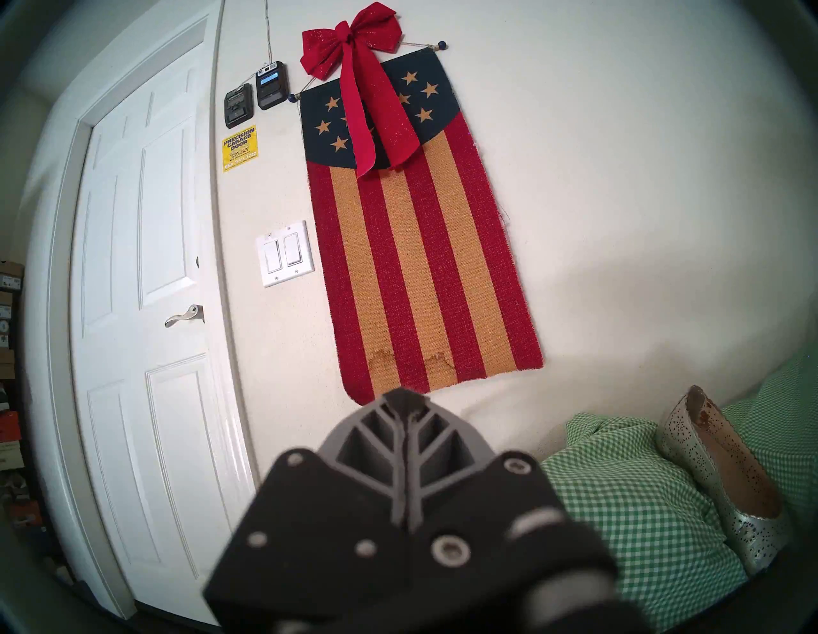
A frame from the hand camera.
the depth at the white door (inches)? 29.1 inches
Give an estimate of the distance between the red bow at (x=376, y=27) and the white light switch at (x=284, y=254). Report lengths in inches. 23.6 inches
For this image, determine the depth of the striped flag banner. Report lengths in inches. 21.9 inches
